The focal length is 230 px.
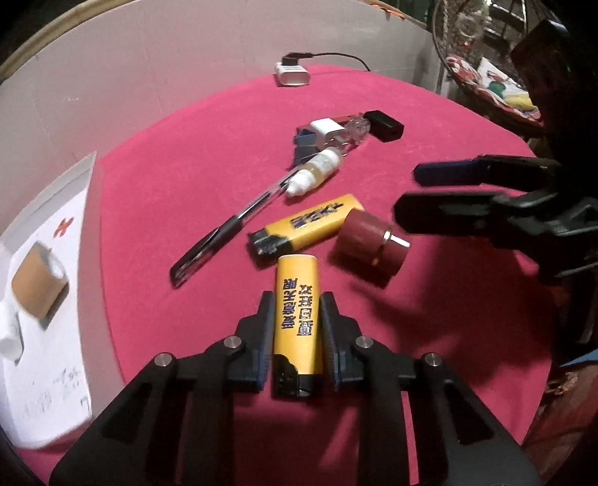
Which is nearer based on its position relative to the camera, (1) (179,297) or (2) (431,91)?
(1) (179,297)

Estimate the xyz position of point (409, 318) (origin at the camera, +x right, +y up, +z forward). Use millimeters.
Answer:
(66, -43, 119)

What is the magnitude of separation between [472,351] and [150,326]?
8.00 inches

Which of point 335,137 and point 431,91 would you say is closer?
point 335,137

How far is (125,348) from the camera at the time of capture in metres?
0.11

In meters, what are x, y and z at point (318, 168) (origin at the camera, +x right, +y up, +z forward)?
(0.017, 0.059, 0.169)

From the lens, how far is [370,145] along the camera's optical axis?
0.729ft

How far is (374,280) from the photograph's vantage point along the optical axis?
0.14 m

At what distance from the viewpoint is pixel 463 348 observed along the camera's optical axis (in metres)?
0.10

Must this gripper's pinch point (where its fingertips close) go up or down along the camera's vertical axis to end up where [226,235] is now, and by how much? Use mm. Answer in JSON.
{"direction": "up", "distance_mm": 41}

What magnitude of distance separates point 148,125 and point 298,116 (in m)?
0.26

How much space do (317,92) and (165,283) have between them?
14.26 inches

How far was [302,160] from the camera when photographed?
19.3 cm

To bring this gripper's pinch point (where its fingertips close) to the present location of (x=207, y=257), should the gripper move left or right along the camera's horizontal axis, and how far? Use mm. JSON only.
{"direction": "left", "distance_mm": 58}

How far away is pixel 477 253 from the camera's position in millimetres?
141

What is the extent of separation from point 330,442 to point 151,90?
474mm

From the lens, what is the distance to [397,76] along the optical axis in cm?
84.7

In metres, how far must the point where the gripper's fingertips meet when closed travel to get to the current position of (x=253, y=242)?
0.04

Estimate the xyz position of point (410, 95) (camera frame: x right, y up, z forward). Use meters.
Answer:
(0.222, 0.290, 0.336)

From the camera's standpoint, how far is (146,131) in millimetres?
286

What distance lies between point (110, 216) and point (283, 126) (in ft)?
0.72

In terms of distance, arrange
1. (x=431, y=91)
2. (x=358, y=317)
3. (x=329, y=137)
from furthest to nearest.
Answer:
(x=431, y=91) > (x=329, y=137) > (x=358, y=317)

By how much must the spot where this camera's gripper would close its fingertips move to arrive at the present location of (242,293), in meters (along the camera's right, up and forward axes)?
(-0.032, 0.007, 0.002)

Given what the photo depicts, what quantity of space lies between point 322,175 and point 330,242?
0.06m

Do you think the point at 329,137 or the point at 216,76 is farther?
the point at 216,76

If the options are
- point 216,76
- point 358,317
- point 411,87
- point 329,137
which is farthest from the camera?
point 411,87

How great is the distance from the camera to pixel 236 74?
1.179 ft
